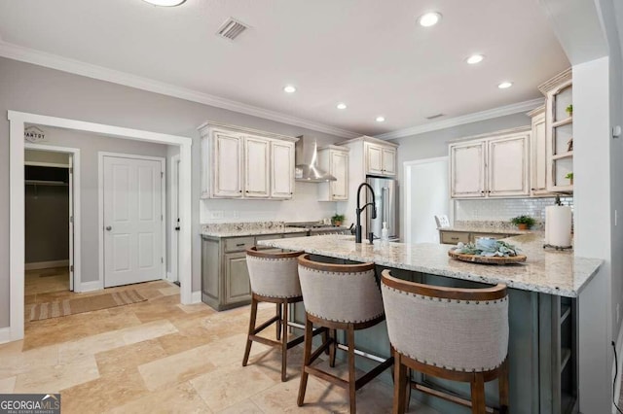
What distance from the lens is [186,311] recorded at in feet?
12.1

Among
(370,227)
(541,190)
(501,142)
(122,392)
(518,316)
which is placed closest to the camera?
(518,316)

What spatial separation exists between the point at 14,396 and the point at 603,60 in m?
4.29

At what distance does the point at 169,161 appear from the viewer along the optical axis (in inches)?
207

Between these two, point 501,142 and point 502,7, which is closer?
point 502,7

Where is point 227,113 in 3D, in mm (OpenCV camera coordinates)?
(-1200, -1338, 4367)

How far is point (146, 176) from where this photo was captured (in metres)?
5.17

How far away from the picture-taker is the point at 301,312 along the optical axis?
9.19 ft

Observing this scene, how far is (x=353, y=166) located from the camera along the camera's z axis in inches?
217

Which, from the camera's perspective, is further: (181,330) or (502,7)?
(181,330)

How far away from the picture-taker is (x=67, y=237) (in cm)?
671

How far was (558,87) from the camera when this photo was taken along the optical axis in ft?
8.32

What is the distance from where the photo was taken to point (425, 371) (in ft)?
4.24

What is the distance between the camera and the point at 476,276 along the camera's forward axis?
1371mm

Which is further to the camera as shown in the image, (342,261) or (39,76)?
(39,76)

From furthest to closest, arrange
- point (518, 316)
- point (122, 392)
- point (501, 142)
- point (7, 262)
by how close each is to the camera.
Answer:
1. point (501, 142)
2. point (7, 262)
3. point (122, 392)
4. point (518, 316)

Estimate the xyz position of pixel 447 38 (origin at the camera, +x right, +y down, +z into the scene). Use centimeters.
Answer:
(119, -148, 268)

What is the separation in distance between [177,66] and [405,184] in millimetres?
4226

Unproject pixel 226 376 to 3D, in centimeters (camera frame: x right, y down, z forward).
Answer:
(-62, 124, 224)

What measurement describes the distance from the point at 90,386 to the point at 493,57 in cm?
438

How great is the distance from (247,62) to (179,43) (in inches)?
25.9

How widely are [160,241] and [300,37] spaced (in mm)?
4211

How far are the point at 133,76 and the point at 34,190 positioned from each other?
4943 mm
